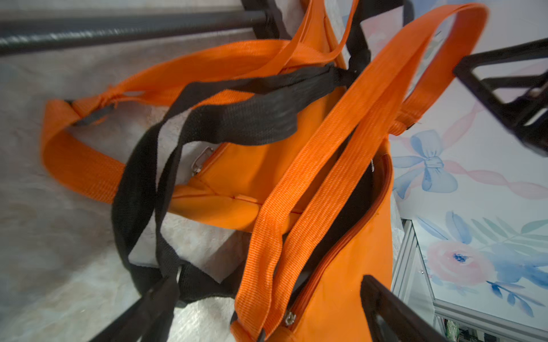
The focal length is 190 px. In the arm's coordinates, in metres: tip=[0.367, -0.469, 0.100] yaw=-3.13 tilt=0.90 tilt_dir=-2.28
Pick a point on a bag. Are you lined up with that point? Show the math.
Bag: pixel (297, 188)
Spot straight below the gripper: (207, 253)
Offset right in the picture ≈ 0.040 m
Offset up in the picture ≈ 0.048 m
Picture right, in the arm's axes = (cos(yaw), sin(yaw)) = (cos(-3.13), sin(-3.13)) = (-1.000, -0.012)
Picture up, in the arm's axes = (-sin(yaw), cos(yaw)) = (0.012, -1.000)
Move = offset right * picture right + offset up * picture up = 0.040 * (-1.000, -0.012) + 0.048 * (0.012, -1.000) = (-0.039, -0.048) m
Target = tip + move = (0.367, -0.469) + (-0.039, -0.048) = (0.328, -0.517) m
Distance to move = sqrt((-0.039)^2 + (-0.048)^2) = 0.062 m
Lined up (within 0.02 m)? 0.062 >= 0.02, so no
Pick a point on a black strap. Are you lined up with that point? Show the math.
Black strap: pixel (259, 120)
Spot straight below the gripper: (207, 253)
Offset right in the picture ≈ -0.007 m (measured in the arm's xy plane; from this camera angle, the point appears right of the landing spot)
Offset up in the picture ≈ 0.078 m
Picture right, in the arm's axes = (cos(yaw), sin(yaw)) = (cos(-3.13), sin(-3.13)) = (-1.000, -0.012)
Picture up, in the arm's axes = (-sin(yaw), cos(yaw)) = (0.012, -1.000)
Move = offset right * picture right + offset up * picture up = -0.007 * (-1.000, -0.012) + 0.078 * (0.012, -1.000) = (0.008, -0.078) m
Target = tip + move = (0.367, -0.469) + (0.008, -0.078) = (0.375, -0.547) m
Distance to move = sqrt(0.008^2 + (-0.078)^2) = 0.078 m
Lined up (within 0.02 m)? 0.078 >= 0.02, so no
